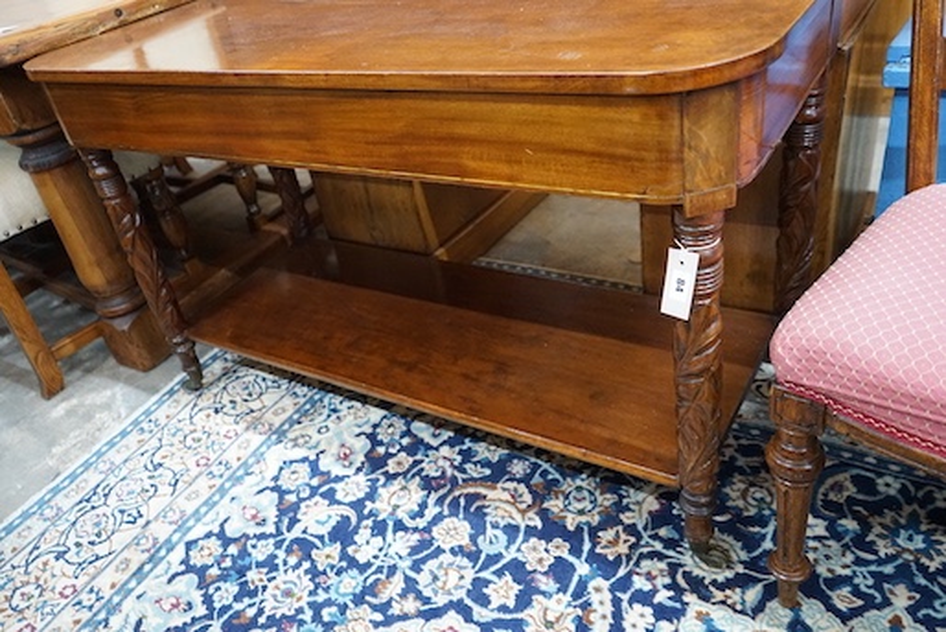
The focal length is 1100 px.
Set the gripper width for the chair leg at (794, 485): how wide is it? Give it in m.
Approximately 0.05 metres
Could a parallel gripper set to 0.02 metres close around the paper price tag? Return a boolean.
False
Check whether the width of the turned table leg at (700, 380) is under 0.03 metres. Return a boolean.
False
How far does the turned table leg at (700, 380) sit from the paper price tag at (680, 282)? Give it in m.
Approximately 0.16 metres
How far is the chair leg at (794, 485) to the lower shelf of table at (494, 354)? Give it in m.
Approximately 0.67 metres
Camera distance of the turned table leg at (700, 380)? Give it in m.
Approximately 1.52 metres
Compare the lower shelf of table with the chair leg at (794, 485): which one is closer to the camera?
The chair leg
